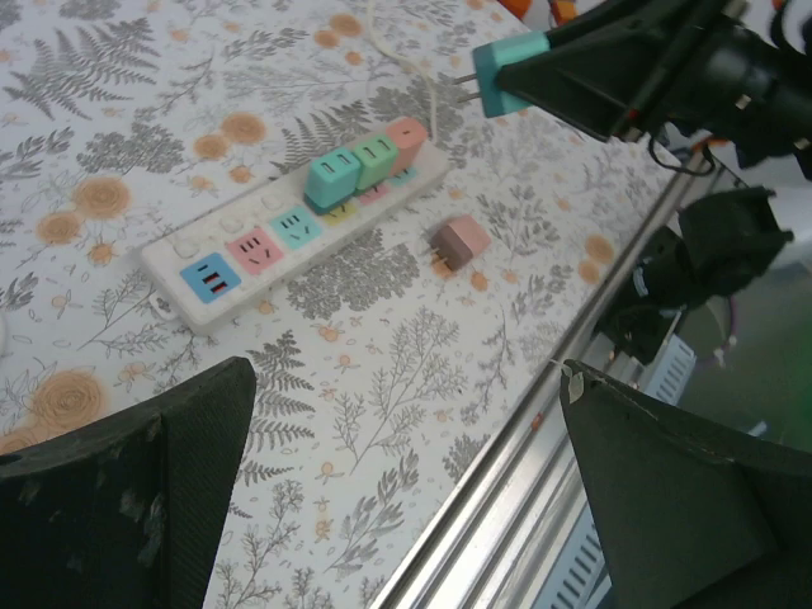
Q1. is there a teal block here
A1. yes

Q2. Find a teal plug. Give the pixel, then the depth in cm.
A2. (492, 65), 30.7 cm

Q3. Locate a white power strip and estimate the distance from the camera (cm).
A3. (179, 260), 38.0 cm

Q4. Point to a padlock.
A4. no padlock in this image

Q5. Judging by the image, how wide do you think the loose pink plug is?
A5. 5.3 cm

